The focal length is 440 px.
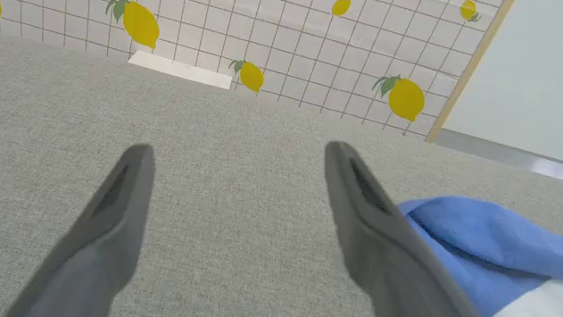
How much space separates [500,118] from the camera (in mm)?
1175

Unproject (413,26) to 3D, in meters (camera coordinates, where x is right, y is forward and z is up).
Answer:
(0.255, 0.868, 0.260)

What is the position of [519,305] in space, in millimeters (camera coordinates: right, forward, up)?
(121, 243, -75)

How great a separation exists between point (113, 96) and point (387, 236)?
31.8cm

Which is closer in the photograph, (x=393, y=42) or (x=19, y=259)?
(x=19, y=259)

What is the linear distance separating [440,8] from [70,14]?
744 millimetres

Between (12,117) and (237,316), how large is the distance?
0.698 ft

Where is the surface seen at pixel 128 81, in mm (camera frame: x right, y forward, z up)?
(-140, 383, 71)

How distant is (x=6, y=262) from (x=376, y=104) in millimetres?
853

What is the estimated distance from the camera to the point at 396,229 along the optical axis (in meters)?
0.082

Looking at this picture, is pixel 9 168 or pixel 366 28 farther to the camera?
pixel 366 28

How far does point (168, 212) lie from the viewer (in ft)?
0.852

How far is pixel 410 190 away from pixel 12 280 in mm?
283

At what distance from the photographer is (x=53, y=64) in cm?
36.8

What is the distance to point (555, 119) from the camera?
1174mm

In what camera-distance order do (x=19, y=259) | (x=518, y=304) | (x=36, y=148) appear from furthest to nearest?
(x=36, y=148) → (x=518, y=304) → (x=19, y=259)

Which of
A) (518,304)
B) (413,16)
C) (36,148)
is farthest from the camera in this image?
(413,16)

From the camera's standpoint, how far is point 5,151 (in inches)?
10.20

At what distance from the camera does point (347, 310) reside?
0.244 m

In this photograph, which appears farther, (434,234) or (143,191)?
(434,234)

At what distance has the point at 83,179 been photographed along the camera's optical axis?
10.20 inches

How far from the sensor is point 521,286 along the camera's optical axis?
0.262m

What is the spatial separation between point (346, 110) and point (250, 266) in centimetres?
75.9
